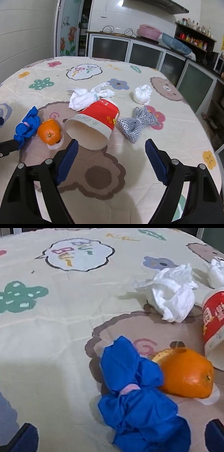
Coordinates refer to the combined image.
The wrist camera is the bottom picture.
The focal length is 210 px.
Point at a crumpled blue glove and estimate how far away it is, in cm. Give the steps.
Pixel: (142, 410)
Edges: (103, 420), (162, 391)
Size in pixels = √((162 − 103)² + (420 − 391)²) = 66 px
Physical size ≈ 4.3 cm
Depth = focal length × physical size ÷ size in pixels = 210 × 4.3 ÷ 66 = 13.7 cm
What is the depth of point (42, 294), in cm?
24.4
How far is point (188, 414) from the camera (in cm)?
15.3
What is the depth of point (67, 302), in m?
0.24
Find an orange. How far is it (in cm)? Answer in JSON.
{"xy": [188, 374], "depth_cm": 15.5}
